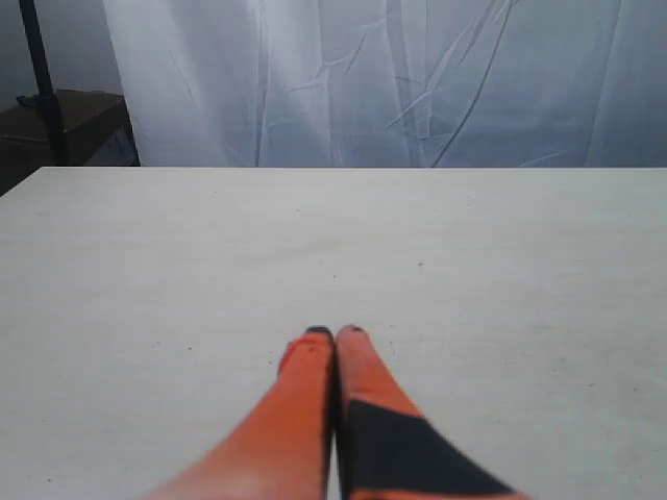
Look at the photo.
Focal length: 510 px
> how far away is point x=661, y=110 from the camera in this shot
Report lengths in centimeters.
75.9
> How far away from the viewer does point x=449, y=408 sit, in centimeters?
34.1
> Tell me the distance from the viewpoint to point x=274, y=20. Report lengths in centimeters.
73.0
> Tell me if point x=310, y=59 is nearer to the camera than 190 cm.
Yes.
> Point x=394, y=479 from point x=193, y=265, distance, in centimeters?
44.8
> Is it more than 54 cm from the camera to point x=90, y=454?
No.
